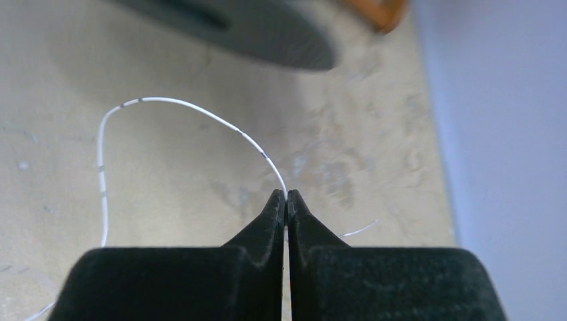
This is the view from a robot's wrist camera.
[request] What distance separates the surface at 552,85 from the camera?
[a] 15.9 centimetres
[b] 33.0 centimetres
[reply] b
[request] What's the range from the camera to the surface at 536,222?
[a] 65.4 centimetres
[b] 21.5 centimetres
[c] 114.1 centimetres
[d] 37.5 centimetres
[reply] d
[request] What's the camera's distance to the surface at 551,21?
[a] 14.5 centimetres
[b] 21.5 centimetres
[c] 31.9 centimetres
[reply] c
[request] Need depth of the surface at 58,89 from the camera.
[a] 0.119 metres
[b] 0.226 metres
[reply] b
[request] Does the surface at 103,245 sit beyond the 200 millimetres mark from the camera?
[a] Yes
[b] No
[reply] a
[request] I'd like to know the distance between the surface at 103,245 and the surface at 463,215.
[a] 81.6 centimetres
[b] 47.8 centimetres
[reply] b
